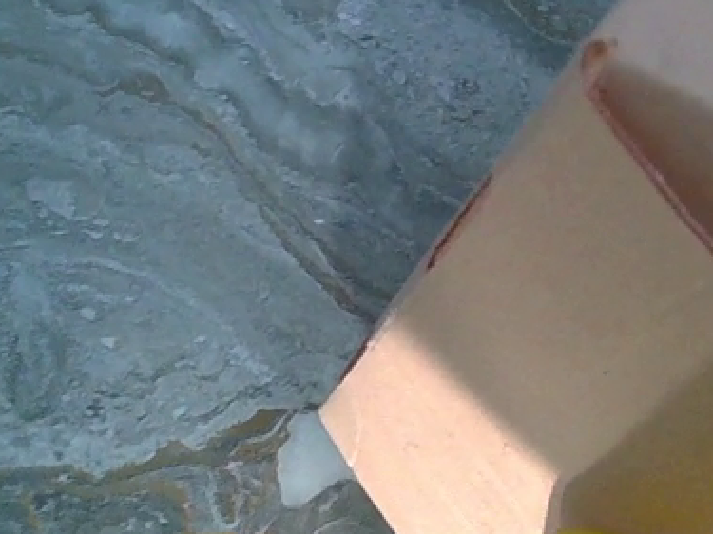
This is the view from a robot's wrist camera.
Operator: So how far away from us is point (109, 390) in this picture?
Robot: The camera is 14.2 centimetres from point (109, 390).
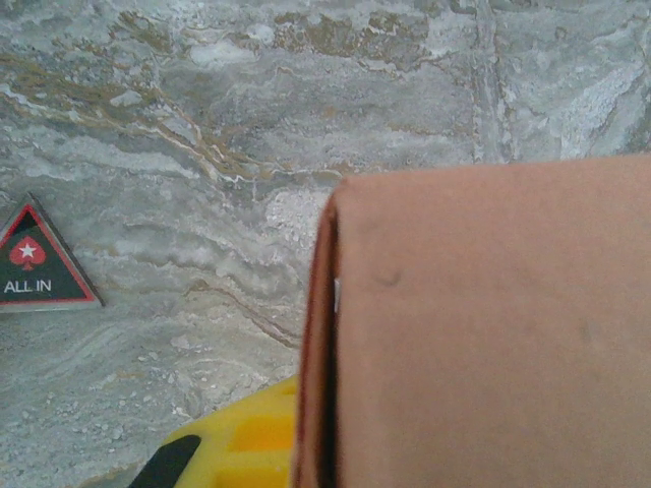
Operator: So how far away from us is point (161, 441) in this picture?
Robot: The camera is 22.5 centimetres from point (161, 441).
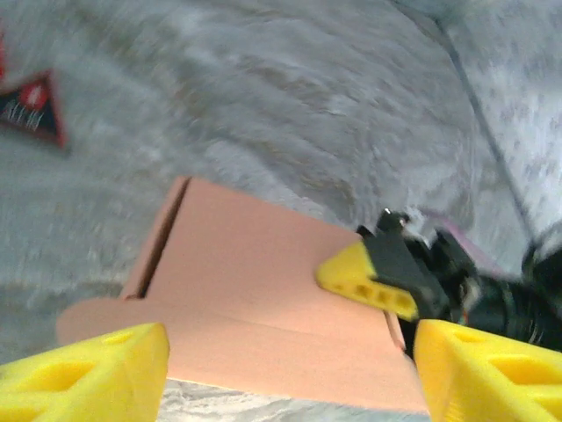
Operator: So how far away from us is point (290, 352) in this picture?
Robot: The camera is 17.8 centimetres from point (290, 352).
